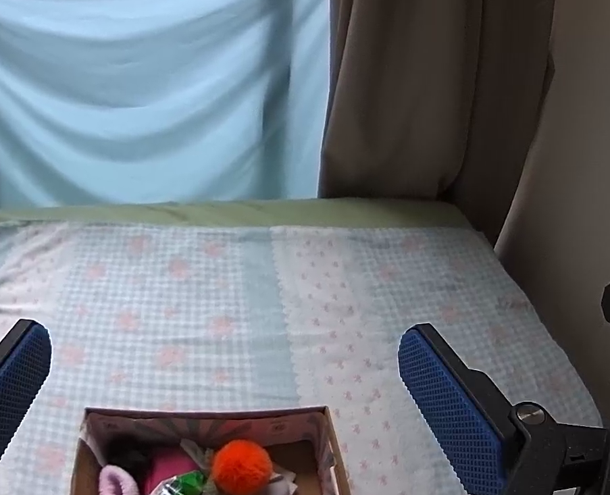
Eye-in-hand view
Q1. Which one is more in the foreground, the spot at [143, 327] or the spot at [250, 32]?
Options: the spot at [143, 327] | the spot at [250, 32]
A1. the spot at [143, 327]

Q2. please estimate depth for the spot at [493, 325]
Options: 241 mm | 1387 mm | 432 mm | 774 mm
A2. 774 mm

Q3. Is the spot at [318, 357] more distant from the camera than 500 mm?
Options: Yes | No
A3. Yes

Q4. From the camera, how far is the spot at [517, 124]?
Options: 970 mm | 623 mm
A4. 970 mm

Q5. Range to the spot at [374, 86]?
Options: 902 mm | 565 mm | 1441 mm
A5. 902 mm

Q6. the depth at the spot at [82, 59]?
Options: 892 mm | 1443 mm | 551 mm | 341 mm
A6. 892 mm

